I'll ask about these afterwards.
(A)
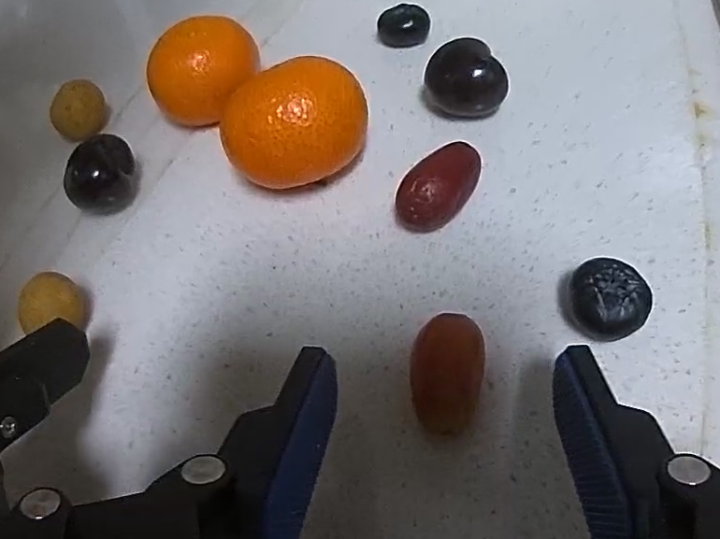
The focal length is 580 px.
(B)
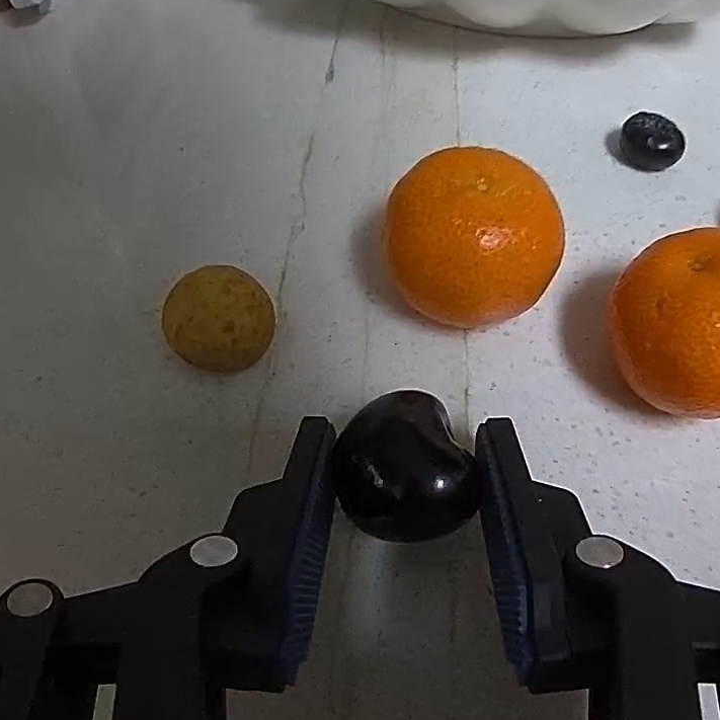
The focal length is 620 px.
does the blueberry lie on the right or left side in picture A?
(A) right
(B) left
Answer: (B) left
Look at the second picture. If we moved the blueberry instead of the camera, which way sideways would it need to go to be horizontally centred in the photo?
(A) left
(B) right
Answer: (A) left
